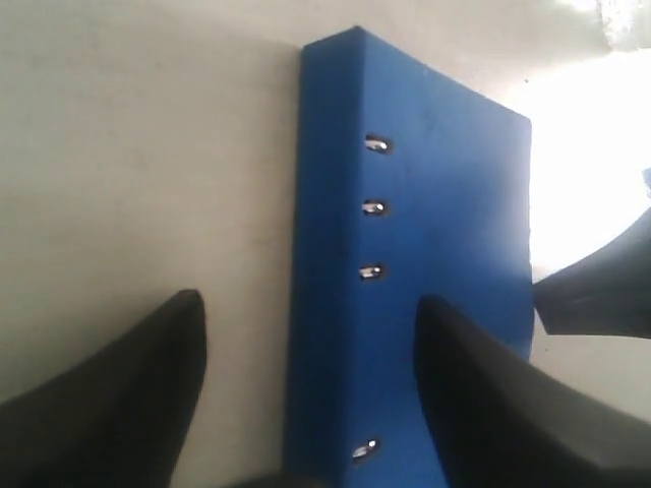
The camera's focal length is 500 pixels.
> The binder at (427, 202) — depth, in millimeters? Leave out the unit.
163
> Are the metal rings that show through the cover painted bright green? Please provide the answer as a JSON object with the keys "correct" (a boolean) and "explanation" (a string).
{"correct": false, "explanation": "The metal rings are not bright green; they are silver and shiny."}
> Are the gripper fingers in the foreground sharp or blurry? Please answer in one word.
Blurry
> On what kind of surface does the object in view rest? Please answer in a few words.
A plain, pale, flat surface
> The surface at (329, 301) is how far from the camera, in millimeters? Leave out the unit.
142
